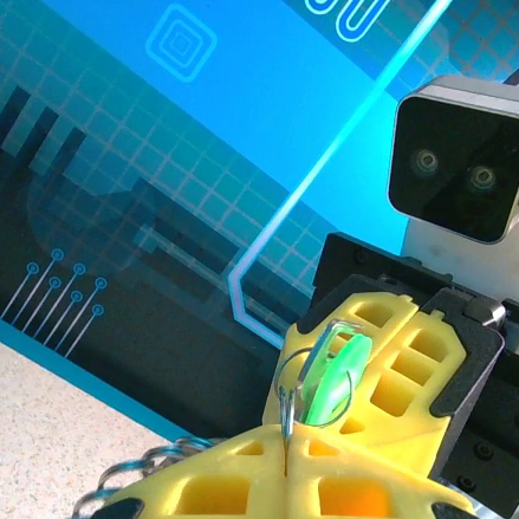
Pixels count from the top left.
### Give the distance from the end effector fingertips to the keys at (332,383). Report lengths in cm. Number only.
1.9

